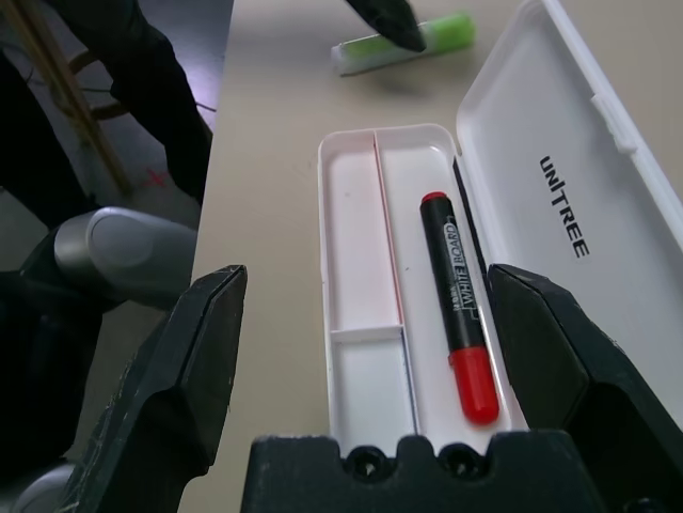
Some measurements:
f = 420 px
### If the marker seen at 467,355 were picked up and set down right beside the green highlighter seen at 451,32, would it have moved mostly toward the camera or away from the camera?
away from the camera

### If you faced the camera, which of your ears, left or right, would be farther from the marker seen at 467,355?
right

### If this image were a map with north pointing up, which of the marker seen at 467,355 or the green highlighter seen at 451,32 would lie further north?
the green highlighter

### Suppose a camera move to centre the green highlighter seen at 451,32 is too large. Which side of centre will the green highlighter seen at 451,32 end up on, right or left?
left

